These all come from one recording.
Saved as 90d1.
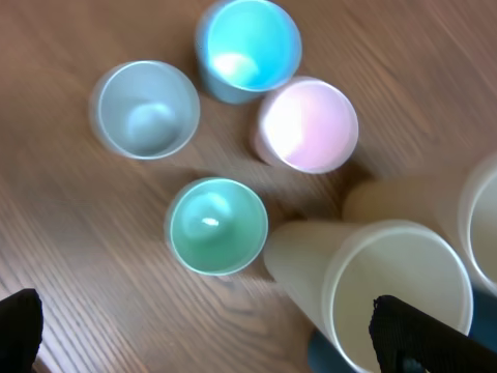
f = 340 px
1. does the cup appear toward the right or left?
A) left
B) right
A
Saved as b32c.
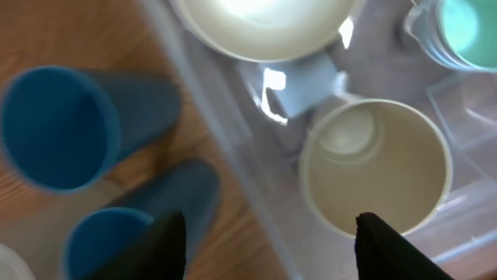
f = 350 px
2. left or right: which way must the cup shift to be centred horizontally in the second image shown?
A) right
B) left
B
